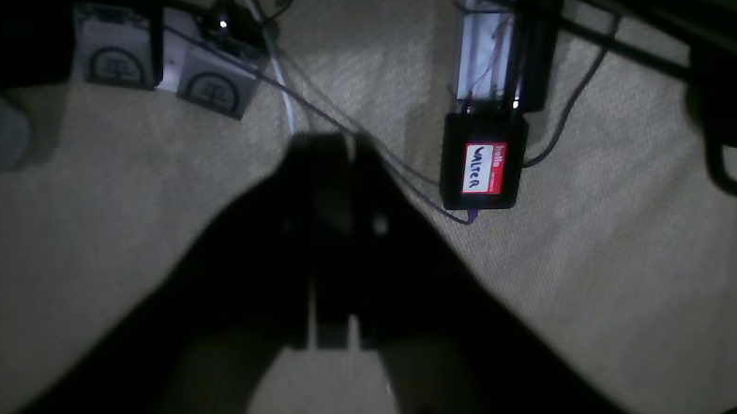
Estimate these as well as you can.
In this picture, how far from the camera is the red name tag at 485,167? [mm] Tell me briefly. The z-distance from the camera to the red name tag at 485,167 is 651 mm.
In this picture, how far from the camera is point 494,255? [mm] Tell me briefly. The z-distance from the camera to point 494,255 is 869 mm.
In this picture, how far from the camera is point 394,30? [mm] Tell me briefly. The z-distance from the camera to point 394,30 is 645 mm.
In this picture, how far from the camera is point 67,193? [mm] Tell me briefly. The z-distance from the camera to point 67,193 is 715 mm.
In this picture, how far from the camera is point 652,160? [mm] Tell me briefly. The z-distance from the camera to point 652,160 is 784 mm.
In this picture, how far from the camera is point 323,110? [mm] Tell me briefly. The z-distance from the camera to point 323,110 is 695 mm.
